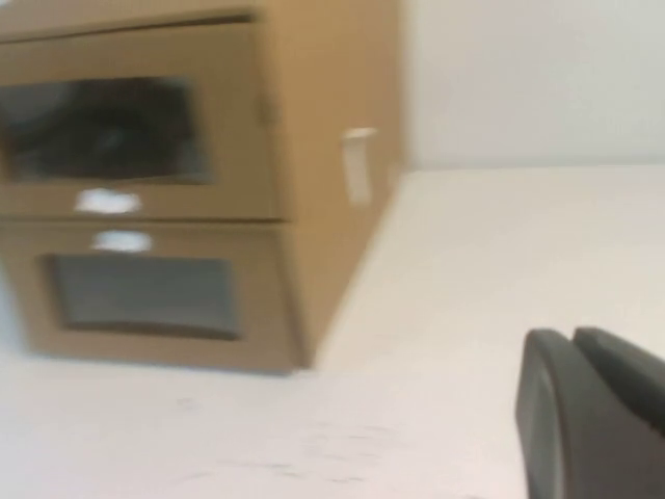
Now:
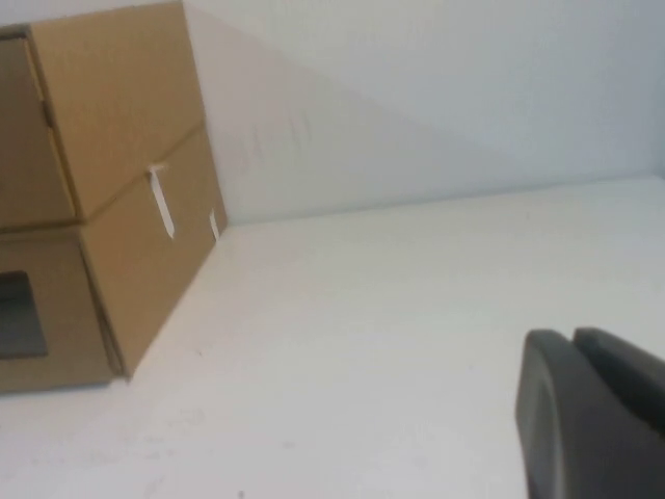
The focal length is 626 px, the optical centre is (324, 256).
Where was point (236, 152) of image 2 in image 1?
[431, 98]
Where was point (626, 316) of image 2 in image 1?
out of view
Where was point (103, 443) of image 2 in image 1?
[288, 448]
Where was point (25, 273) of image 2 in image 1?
[227, 262]
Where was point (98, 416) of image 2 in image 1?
[282, 410]
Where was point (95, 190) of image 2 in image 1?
[299, 182]
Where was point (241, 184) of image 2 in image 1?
[430, 133]
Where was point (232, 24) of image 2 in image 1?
out of view
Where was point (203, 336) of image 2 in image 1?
[384, 327]
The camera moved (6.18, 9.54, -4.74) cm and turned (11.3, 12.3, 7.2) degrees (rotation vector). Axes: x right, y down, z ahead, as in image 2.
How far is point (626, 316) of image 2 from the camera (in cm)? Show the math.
In image 1: out of view, so can't triangulate
Estimated depth ≈ 50.4 cm
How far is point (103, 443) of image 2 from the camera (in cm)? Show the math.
In image 1: (288, 448)
Lens distortion: small
Corrected for the turn = (288, 448) rotated by (-11.3, -12.3, -7.2) degrees = (176, 616)
Parallax in y = 616 − 443 = 173 px
Pixels from centre = 616 − 256 = 360 px
Depth = (focal length × move down − pixels from centre × move ahead) ÷ parallax = (626 × 9.54 − 360 × (-4.74)) ÷ 173 = (5972.04 − (-1706.4)) ÷ 173 = 7678.44 ÷ 173 = 44.4 cm
